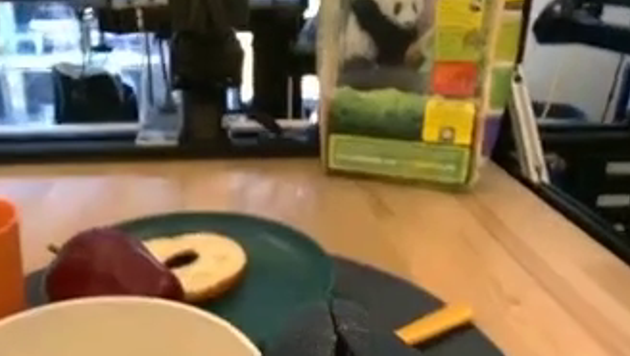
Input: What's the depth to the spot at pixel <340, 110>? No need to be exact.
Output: 69 centimetres
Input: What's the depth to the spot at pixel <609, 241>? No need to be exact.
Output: 57 centimetres
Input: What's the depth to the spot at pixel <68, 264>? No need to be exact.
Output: 33 centimetres
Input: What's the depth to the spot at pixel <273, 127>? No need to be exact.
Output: 80 centimetres
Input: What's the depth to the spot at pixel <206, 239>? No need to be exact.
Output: 46 centimetres
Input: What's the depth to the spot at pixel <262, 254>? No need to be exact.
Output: 48 centimetres
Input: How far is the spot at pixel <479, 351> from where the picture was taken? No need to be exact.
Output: 40 centimetres
